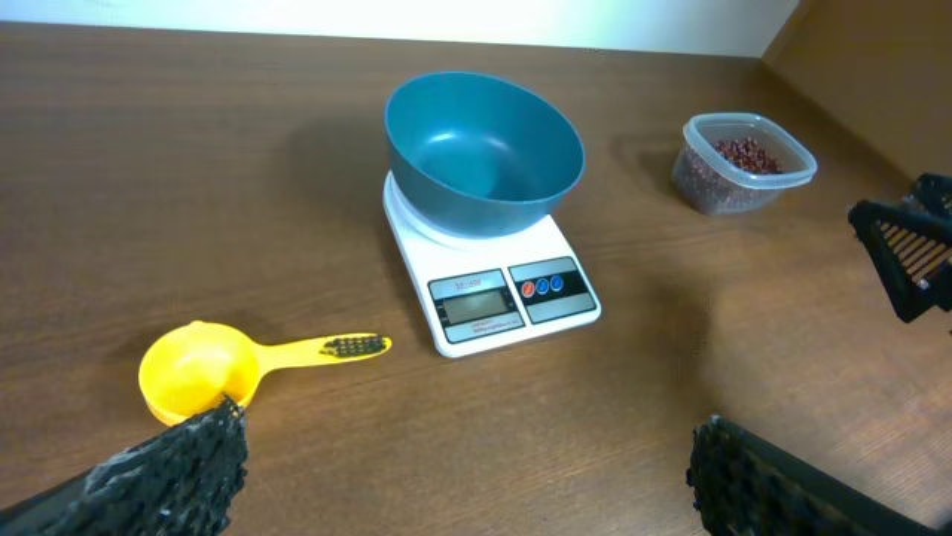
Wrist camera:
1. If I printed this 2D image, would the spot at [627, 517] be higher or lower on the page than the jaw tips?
lower
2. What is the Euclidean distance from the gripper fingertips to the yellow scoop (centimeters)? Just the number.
28.0
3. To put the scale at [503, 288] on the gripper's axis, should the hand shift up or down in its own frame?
down
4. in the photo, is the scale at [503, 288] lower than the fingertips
no
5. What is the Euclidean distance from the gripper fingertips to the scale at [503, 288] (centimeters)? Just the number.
30.8
